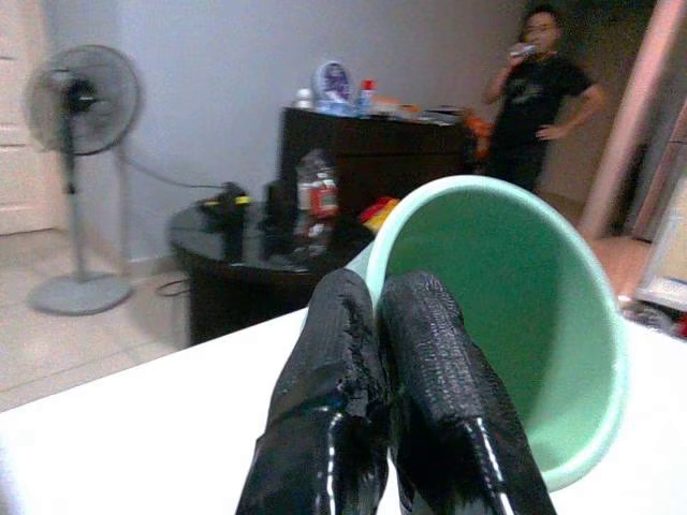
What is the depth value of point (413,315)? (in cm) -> It's roughly 7.4cm from the lens.
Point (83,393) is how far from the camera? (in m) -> Its depth is about 0.341m.
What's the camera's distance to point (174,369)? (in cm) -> It's about 37.9cm away.
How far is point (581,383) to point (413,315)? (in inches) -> My estimate is 2.9in.
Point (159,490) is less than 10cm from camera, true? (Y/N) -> N
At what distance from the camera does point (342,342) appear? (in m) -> I'd estimate 0.066m.
